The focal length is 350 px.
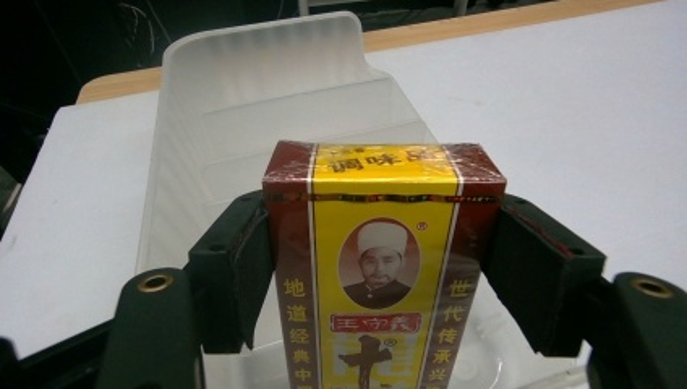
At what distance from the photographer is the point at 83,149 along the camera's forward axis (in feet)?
0.952

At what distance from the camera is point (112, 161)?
28.1 centimetres

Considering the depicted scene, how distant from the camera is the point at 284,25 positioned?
227 mm

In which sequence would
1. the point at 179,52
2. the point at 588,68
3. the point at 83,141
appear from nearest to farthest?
the point at 179,52
the point at 83,141
the point at 588,68

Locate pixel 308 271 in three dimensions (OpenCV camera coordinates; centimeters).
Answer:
(-0.9, 1.9, 9.0)

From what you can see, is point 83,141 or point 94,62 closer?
point 83,141

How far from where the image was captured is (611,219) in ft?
0.753

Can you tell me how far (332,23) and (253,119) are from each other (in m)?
0.084

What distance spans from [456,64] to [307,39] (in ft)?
0.625

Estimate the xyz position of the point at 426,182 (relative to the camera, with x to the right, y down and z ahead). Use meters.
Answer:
(0.019, -0.003, 0.079)

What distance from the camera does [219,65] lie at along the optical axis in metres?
0.232

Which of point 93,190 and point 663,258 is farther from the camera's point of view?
point 93,190

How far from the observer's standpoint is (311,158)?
88 millimetres

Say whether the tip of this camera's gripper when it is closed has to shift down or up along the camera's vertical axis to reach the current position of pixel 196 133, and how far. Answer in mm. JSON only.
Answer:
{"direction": "up", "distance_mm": 43}

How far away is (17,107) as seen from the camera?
103.0 cm

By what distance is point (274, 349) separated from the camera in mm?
179

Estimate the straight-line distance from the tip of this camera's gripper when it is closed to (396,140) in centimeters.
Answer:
11.0

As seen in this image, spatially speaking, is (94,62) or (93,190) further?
(94,62)

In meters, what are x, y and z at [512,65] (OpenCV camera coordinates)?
(0.173, -0.132, 0.358)

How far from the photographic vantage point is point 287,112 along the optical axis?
226mm

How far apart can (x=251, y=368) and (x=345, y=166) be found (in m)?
0.137

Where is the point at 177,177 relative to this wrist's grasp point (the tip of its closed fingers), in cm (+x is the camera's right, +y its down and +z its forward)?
(-8.6, -1.5, 4.7)

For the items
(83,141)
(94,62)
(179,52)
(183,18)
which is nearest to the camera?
(179,52)

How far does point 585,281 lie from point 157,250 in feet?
0.419

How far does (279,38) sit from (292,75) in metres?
0.027

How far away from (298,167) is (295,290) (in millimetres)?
33

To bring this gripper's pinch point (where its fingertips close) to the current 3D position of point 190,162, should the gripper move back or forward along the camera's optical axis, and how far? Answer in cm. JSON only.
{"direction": "forward", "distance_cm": 6.9}
